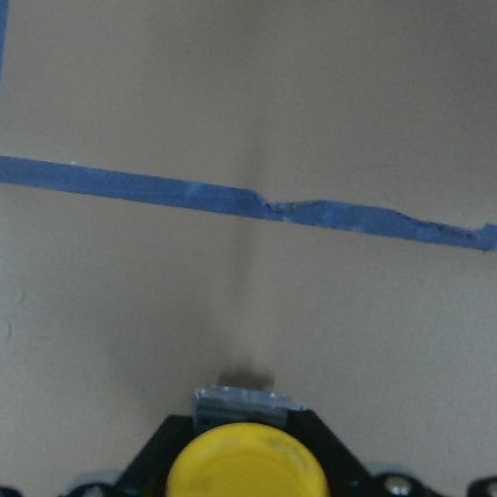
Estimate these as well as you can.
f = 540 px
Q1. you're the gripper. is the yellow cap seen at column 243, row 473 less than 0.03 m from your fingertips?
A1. no

